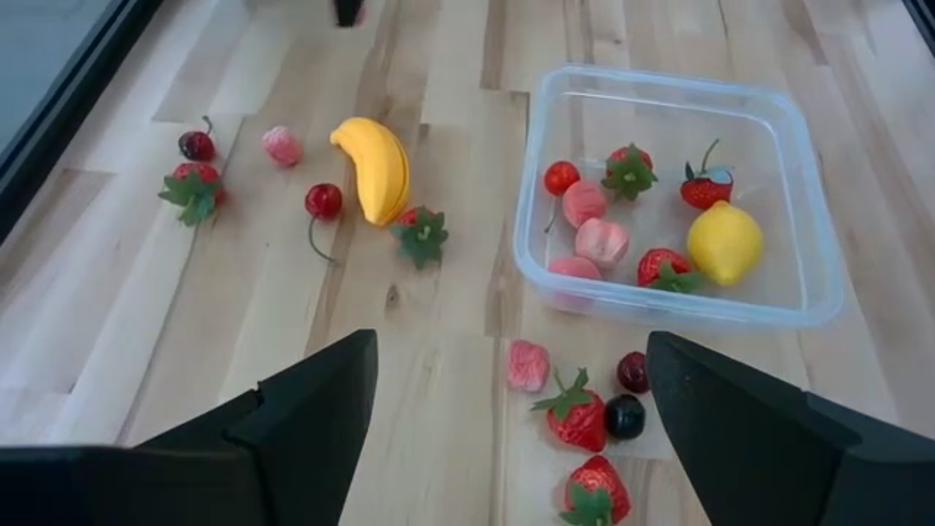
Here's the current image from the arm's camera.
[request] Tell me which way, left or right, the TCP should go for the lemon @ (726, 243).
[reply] For the lemon @ (726, 243), it's right.
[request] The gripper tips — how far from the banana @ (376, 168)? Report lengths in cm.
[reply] I'd put it at 24.2cm.
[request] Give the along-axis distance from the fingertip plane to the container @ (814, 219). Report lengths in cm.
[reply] About 15.4cm.
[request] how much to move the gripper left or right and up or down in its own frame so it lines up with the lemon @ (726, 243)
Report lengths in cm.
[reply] It's 14.3cm to the right and 2.7cm down in the gripper's frame.
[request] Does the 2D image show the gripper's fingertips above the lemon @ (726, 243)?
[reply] No.
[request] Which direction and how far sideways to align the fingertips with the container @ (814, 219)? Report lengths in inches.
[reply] 7.0in to the right, more or less.
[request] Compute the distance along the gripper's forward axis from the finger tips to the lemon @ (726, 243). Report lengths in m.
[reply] 0.175m or so.
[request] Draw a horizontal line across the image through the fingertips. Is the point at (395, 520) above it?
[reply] No.
